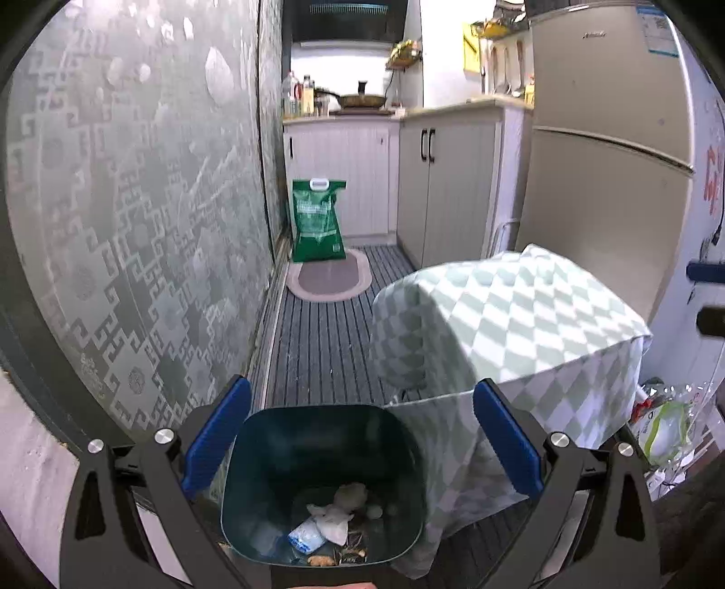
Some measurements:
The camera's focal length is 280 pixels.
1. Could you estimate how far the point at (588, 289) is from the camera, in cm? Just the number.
29.2
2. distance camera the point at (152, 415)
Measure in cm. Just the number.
22.9
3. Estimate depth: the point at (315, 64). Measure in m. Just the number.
1.318
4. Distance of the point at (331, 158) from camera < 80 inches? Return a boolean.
true
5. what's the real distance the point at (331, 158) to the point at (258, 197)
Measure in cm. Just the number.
62.9
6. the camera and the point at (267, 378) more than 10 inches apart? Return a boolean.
true
